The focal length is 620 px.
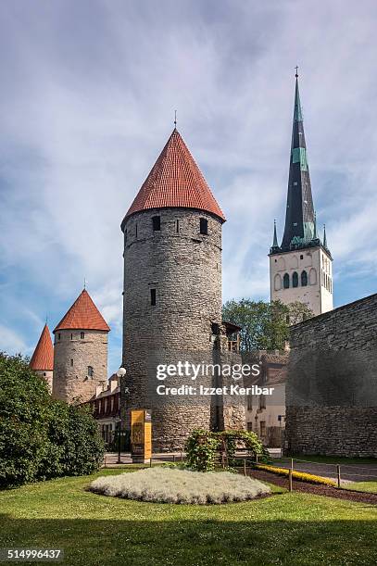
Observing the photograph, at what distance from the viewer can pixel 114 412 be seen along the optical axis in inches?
1626

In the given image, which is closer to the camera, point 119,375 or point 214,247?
point 119,375

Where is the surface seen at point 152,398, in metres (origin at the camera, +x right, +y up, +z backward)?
(-1.79, -5.75, -30.73)

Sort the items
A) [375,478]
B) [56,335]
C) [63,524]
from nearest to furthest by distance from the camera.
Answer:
[63,524]
[375,478]
[56,335]

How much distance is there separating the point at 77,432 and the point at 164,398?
39.5 feet

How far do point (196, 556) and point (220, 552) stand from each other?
1.08ft

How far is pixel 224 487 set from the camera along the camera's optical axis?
12.9 meters

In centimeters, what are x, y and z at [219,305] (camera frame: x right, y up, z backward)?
(169, -119, -3319)

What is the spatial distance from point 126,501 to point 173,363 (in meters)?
18.1

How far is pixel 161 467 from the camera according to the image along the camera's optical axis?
59.6 ft

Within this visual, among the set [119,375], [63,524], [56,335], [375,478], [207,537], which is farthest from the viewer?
[56,335]

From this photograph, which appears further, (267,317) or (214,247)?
(267,317)

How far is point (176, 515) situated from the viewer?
416 inches

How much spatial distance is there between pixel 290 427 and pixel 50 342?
40962 millimetres

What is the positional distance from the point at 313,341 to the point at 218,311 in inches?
338

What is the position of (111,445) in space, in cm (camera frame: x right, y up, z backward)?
(-427, -901, -3440)

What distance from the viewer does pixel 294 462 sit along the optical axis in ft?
70.9

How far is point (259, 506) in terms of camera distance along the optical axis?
37.1 feet

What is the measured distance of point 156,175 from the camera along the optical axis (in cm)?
3482

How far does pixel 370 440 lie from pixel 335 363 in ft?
10.8

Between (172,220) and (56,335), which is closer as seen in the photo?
(172,220)

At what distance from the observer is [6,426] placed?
611 inches

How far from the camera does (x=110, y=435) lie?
4115 centimetres
